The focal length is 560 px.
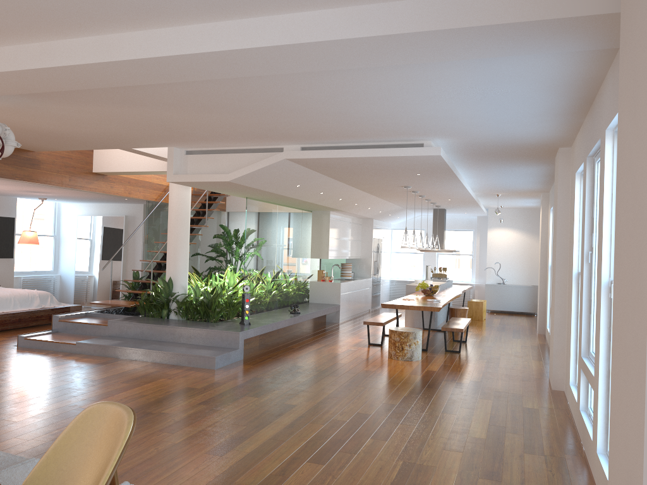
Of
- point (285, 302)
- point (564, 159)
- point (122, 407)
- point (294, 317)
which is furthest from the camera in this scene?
point (285, 302)

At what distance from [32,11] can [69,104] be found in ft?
6.24

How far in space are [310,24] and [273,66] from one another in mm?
510

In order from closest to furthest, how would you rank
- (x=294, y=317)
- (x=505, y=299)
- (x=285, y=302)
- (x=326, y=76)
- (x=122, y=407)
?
(x=122, y=407)
(x=326, y=76)
(x=294, y=317)
(x=285, y=302)
(x=505, y=299)

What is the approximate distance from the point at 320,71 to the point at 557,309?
4037mm

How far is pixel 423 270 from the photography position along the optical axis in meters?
16.0

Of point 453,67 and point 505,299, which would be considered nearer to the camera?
point 453,67

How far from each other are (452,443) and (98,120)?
4515 millimetres

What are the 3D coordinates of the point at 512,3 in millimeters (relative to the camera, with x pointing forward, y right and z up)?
(2754, 927, 1176)

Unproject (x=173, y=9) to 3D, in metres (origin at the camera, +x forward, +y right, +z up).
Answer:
(3.14, -0.84, 1.31)

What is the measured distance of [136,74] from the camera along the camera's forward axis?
12.5ft

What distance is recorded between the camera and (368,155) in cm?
622

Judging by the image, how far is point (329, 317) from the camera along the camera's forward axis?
11414mm

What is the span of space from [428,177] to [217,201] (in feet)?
16.7

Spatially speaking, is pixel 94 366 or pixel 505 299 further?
pixel 505 299

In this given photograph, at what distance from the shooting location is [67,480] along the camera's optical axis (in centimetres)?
247

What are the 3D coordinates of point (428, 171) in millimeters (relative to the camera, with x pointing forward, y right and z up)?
(7190, 1342, 912)

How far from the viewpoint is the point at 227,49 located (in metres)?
3.27

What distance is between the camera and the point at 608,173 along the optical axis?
12.1 ft

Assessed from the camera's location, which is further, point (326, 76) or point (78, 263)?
point (78, 263)

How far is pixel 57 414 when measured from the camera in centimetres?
476

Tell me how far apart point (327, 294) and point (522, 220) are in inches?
243

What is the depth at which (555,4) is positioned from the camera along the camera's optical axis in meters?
2.69
